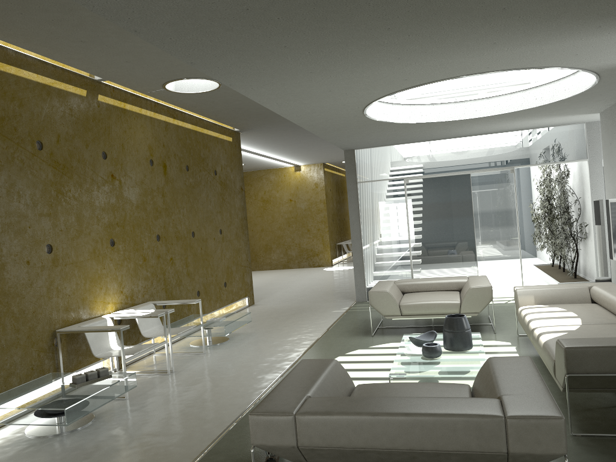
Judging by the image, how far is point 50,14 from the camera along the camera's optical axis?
13.8 ft

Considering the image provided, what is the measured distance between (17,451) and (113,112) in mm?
3873

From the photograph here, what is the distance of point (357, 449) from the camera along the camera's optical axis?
2.55 meters

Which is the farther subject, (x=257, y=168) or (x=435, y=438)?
(x=257, y=168)

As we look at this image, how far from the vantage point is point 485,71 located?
4.72 meters

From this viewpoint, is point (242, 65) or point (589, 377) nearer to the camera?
point (589, 377)

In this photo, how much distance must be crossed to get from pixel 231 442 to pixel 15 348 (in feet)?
7.44

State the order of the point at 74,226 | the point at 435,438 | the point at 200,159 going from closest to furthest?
the point at 435,438 → the point at 74,226 → the point at 200,159

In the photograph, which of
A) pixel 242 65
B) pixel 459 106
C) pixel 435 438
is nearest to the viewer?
pixel 435 438

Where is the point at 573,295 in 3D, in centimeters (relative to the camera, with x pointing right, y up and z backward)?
(281, -68, -565)

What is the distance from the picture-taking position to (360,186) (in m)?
9.40

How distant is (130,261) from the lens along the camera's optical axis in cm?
644

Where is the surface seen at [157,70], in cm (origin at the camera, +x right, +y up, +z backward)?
(-166, 177, -588)

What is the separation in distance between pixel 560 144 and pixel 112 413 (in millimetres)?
7572

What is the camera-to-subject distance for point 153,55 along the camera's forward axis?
17.6 feet

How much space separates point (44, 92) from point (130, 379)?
2916 millimetres

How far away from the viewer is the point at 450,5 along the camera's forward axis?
3129mm

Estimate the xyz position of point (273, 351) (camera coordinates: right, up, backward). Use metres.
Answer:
(-0.41, -1.43, -6.36)

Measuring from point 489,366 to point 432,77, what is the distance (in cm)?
271

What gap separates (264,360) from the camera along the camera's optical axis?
595 centimetres

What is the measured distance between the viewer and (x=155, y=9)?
2844mm

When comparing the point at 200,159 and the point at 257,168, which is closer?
the point at 200,159

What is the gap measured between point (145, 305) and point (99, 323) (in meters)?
0.91
